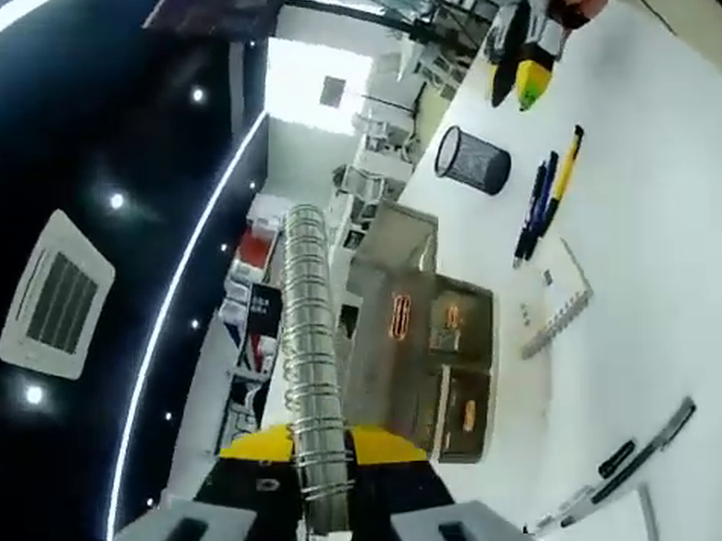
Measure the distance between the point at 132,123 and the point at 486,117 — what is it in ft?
9.665

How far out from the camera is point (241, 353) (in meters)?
4.946

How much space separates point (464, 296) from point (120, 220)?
122.87 inches

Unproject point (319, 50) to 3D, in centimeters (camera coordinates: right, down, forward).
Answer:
(-54.0, -340.5, 406.8)

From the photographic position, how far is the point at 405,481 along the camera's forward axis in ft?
0.239

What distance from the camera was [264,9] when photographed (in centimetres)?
58.2

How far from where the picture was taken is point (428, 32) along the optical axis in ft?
2.502

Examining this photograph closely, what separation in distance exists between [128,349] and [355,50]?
5.102 m

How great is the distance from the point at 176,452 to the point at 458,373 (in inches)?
222.75

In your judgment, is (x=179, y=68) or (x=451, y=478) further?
(x=179, y=68)

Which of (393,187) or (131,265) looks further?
(393,187)

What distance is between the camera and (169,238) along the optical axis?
11.018ft

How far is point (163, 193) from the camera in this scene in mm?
2993

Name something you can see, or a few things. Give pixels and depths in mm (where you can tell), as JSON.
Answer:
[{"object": "mesh pen cup", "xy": [472, 161]}, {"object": "spiral-bound notebook", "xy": [314, 346]}, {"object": "drawers", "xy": [422, 346], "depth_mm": 232}, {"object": "bench", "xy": [681, 332]}]

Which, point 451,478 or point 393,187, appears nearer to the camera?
point 451,478

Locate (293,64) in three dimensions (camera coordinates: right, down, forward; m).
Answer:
(-0.986, -3.330, 4.287)

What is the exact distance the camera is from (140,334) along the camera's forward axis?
303.5 cm

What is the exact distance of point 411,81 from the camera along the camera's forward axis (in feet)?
14.080
